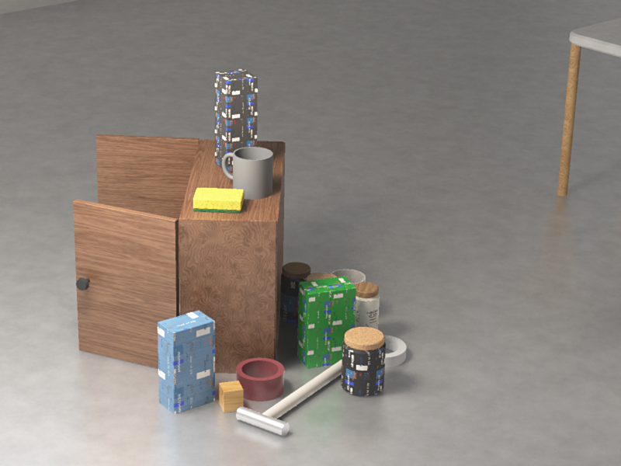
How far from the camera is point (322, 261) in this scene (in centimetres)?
373.7

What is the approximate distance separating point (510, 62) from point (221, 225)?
2.561 meters

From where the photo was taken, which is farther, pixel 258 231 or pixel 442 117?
pixel 442 117

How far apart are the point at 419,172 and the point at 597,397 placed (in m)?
1.334

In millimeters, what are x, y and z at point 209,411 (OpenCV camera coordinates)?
(-202, 357, 3039)

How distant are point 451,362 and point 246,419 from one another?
1.692 ft

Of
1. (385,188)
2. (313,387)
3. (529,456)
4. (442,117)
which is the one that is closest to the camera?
(529,456)

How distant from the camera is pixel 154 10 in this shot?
5.942m

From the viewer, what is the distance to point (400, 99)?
496.3 cm

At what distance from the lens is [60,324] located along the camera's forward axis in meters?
3.383

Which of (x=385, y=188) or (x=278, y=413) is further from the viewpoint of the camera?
(x=385, y=188)

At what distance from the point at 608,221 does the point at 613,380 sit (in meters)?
0.904

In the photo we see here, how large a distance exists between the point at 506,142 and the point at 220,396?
182.3 cm

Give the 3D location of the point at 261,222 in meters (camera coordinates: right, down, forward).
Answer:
(-0.099, -0.021, 3.054)

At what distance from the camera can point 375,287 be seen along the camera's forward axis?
3.301 m

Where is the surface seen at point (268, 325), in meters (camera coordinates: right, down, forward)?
(-0.086, 0.192, 3.144)

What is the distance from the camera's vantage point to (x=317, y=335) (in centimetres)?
319.2

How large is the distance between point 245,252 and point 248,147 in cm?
25.2

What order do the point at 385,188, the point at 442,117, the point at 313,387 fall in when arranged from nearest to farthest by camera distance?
the point at 313,387 → the point at 385,188 → the point at 442,117

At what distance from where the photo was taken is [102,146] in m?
3.519

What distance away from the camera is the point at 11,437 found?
2.926 m

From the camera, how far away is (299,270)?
3.373 metres
